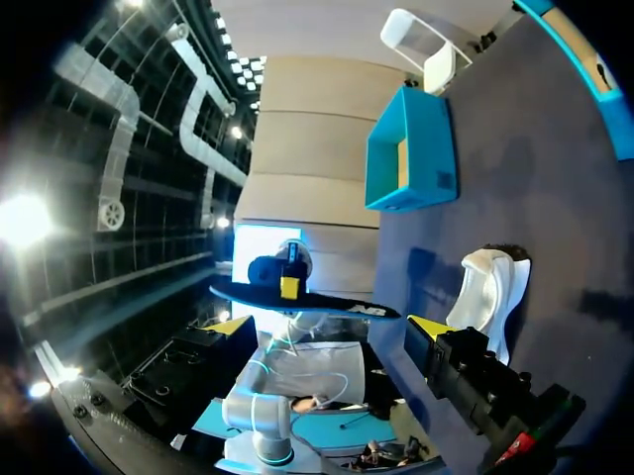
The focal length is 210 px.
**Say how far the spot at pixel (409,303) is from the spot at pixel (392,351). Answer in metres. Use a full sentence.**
The spot at pixel (409,303) and the spot at pixel (392,351) are 0.23 m apart.

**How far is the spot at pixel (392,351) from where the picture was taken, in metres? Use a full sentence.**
Looking through the camera, the spot at pixel (392,351) is about 0.71 m away.

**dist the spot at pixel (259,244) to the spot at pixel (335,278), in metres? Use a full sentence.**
The distance of the spot at pixel (259,244) from the spot at pixel (335,278) is about 0.87 m.

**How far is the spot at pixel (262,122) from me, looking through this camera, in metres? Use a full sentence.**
The estimated depth of the spot at pixel (262,122) from the camera is 2.12 m.

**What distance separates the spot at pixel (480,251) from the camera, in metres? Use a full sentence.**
By my estimate, the spot at pixel (480,251) is 0.25 m from the camera.

